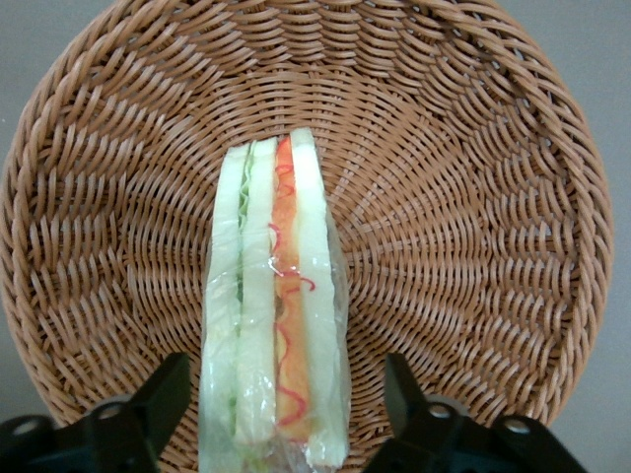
what in-plane offset gets the end effector aligned with the sandwich @ [274, 315] in the wrist cam view -> left: 4 millimetres; up: 29 millimetres
How far off is the sandwich @ [274, 315] from whoever took this picture? -> 139 millimetres
